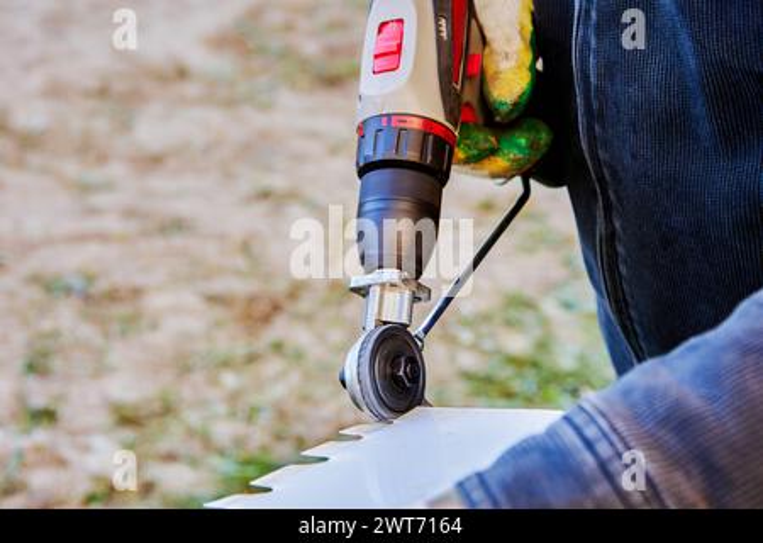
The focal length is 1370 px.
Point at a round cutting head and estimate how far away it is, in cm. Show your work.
Location: (385, 372)
Edge pixels: (384, 419), (387, 324)
Size in the image = sqrt((387 - 384)^2 + (419 - 324)^2) = 95 px
Real size ≈ 5.3 cm
Distance = focal length * real size / size in the image = 1370 * 5.3 / 95 = 76.4 cm
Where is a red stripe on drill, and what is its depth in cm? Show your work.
Location: (423, 126)
Edge pixels: (384, 117), (455, 134)
Size in the image = sqrt((455 - 384)^2 + (134 - 117)^2) = 73 px
Real size ≈ 4.4 cm
Distance = focal length * real size / size in the image = 1370 * 4.4 / 73 = 82.6 cm
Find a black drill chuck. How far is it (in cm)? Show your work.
Location: (400, 190)
Edge pixels: (394, 267), (407, 116)
Size in the image = sqrt((407 - 394)^2 + (267 - 116)^2) = 152 px
Real size ≈ 9.1 cm
Distance = focal length * real size / size in the image = 1370 * 9.1 / 152 = 82.0 cm
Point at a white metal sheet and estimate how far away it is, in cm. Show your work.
Location: (397, 459)
Edge pixels: (207, 506), (560, 414)
Size in the image = sqrt((560 - 207)^2 + (506 - 414)^2) = 365 px
Real size ≈ 18.0 cm
Distance = focal length * real size / size in the image = 1370 * 18.0 / 365 = 67.6 cm
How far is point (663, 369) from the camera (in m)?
0.582
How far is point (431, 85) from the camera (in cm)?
83.6
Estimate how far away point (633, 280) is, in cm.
86.8
